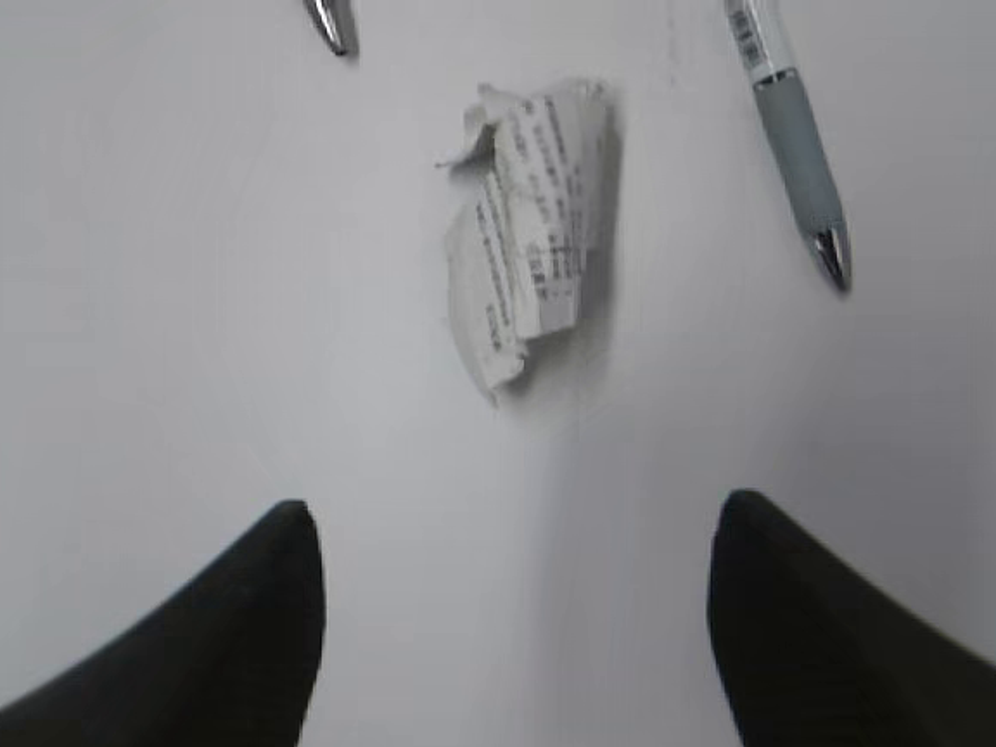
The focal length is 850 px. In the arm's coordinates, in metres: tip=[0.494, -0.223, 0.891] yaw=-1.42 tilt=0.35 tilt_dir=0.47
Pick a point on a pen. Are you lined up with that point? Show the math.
Pen: at (775, 108)
Going straight down, the gripper lands at: (556, 439)
Offset right in the picture ~ 0.053 m
Offset up in the picture ~ 0.084 m
Picture right, in the arm's axes = (cos(yaw), sin(yaw)) = (cos(-1.42), sin(-1.42)) = (0.150, -0.989)
Picture up, in the arm's axes = (-sin(yaw), cos(yaw)) = (0.989, 0.150)
Move = offset right * picture right + offset up * picture up = 0.053 * (0.150, -0.989) + 0.084 * (0.989, 0.150) = (0.091, -0.040) m
New position = tip + move = (0.494, -0.223) + (0.091, -0.040) = (0.585, -0.263) m
Distance to move = sqrt(0.091**2 + (-0.040)**2) = 0.099 m
Lined up (within 0.02 m)? 0.099 >= 0.02, so no
